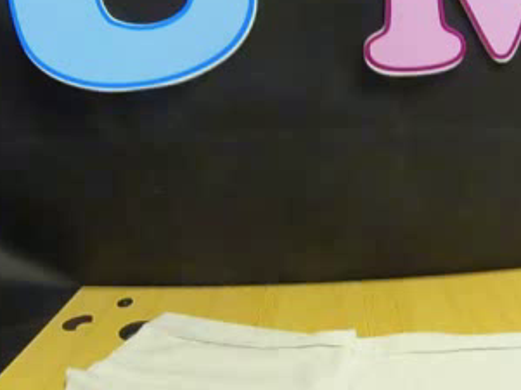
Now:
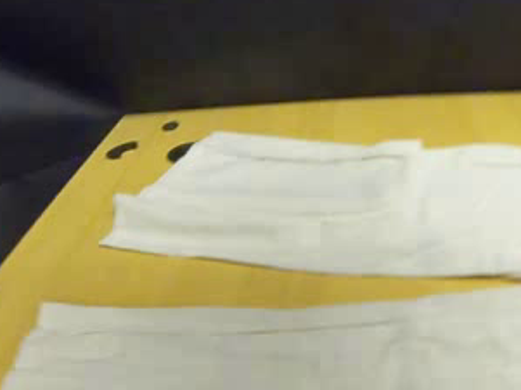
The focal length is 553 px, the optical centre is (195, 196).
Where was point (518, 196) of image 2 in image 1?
[442, 379]
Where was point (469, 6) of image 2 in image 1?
[409, 195]
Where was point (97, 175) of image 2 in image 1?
[53, 345]
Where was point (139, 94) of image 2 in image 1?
[97, 269]
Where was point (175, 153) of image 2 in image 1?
[127, 330]
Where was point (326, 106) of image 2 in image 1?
[271, 286]
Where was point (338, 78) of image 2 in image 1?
[283, 261]
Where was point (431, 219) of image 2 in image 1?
out of view
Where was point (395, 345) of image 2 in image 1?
out of view
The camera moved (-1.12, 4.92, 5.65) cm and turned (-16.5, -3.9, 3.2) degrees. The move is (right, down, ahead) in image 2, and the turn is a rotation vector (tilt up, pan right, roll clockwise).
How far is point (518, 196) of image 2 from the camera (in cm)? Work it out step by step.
In image 1: (442, 379)
Lens distortion: too large to triangulate
Depth by eye ≈ 46.7 cm
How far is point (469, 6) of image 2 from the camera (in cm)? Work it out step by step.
In image 1: (409, 195)
Lens distortion: too large to triangulate
Depth by eye ≈ 55.0 cm
